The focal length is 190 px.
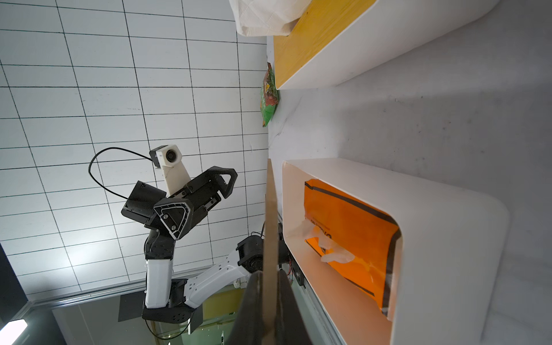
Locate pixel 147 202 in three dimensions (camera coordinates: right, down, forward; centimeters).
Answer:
(-23.3, 5.3, 37.1)

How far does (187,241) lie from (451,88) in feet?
2.94

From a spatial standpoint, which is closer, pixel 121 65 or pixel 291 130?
pixel 291 130

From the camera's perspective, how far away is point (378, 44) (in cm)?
16.4

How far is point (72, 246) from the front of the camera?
716 millimetres

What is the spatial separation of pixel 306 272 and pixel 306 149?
0.26 metres

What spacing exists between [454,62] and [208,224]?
83.9cm

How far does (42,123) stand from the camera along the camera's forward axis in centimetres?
60.3

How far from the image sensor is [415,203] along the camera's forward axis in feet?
0.41

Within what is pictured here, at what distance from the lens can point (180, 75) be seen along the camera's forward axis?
0.67 meters

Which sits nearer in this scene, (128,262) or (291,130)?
(291,130)

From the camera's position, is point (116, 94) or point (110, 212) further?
point (110, 212)

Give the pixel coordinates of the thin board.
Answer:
(270, 239)

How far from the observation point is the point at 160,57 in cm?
64.0

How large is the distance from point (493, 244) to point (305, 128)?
0.34m

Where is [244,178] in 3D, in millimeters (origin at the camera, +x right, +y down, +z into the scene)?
(-103, 24, 822)

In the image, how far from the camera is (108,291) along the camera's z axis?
0.78 m

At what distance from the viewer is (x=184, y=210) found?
0.902 ft
